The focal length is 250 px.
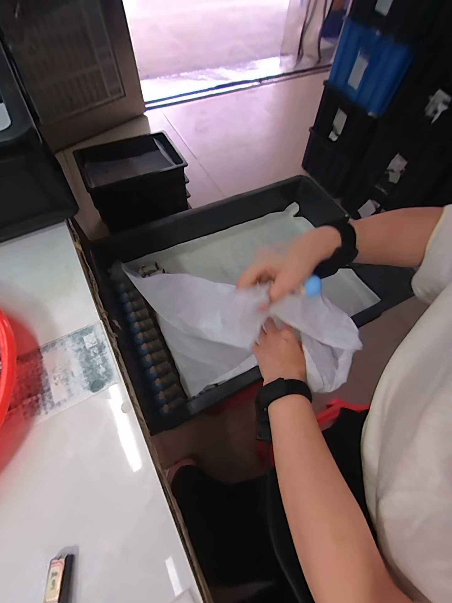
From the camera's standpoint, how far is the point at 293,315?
1.120ft

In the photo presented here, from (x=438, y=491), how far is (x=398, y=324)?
92.4cm

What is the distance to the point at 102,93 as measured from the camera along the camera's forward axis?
1.642 metres

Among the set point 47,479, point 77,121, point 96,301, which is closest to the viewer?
point 47,479

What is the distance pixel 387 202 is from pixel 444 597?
1.425 m

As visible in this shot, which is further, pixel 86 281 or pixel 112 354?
pixel 86 281

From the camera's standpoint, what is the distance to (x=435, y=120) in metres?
0.934

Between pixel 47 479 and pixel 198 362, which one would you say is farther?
pixel 198 362

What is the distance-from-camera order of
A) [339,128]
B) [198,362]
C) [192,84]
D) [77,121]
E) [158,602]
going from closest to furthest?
[158,602] → [198,362] → [339,128] → [77,121] → [192,84]

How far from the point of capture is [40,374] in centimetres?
26.7

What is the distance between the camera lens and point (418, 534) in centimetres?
19.6

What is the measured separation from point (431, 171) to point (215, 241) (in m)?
1.047

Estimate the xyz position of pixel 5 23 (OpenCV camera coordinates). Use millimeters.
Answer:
(-1067, -1348, 1199)

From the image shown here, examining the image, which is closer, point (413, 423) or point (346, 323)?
point (413, 423)

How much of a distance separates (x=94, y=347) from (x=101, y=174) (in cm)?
117.5

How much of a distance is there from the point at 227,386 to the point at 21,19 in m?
2.015

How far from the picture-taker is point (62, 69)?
1445 millimetres

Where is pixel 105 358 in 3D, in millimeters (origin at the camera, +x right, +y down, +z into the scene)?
(-135, 64, 278)

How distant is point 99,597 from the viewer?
0.625ft

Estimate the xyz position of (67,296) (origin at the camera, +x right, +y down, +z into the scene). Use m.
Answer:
(-0.198, -0.006, 0.311)

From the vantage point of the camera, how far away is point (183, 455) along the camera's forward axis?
0.838 m

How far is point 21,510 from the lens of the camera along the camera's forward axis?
0.709 feet

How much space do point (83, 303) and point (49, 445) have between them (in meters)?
0.153
